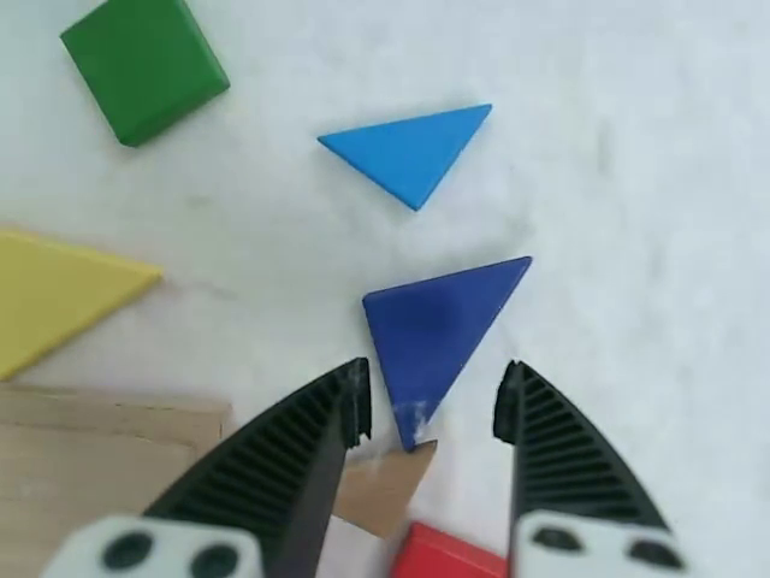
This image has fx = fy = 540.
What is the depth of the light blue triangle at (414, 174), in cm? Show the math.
Real size ≈ 2.6 cm
Opposite edges: (404, 120), (421, 207)
Size in the image = sqrt((421 - 404)^2 + (207 - 120)^2) = 89 px
Depth = focal length * real size / size in the image = 540 * 2.6 / 89 = 15.8 cm
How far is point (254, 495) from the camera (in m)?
0.086
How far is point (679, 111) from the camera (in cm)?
15.1
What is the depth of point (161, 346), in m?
0.189
